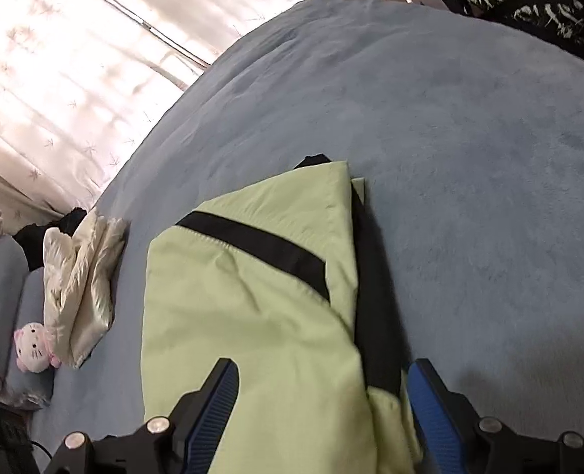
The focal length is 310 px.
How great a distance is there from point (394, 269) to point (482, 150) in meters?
0.118

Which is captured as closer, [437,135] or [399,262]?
[399,262]

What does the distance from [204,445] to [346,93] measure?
0.380 meters

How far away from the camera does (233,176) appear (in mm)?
422

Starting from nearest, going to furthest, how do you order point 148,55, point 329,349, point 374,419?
point 374,419 < point 329,349 < point 148,55

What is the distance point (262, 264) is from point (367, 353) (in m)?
0.120

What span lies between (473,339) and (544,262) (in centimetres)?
6.4

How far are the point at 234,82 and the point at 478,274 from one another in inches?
27.22

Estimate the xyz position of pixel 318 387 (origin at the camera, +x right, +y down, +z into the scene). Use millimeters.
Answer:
(14, 87, 163)

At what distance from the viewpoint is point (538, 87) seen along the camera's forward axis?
18.6 cm

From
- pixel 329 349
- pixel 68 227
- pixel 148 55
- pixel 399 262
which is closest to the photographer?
pixel 329 349

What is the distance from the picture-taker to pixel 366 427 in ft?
0.425

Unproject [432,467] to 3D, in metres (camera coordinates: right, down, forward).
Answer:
(0.072, 0.119, 0.115)

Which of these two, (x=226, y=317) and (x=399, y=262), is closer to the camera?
(x=399, y=262)

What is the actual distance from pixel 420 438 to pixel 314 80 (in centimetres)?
46.1

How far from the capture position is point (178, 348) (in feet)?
0.824

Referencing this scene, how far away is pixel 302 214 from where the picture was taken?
255mm

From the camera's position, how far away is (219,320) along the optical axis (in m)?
0.240

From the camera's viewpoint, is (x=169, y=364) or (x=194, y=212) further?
(x=194, y=212)

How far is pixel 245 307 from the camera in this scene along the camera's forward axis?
234 mm

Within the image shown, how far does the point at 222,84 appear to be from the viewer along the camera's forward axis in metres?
0.737

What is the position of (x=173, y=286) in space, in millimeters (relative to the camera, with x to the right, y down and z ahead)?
(-121, 47, 295)

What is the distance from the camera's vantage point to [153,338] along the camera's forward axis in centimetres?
27.7
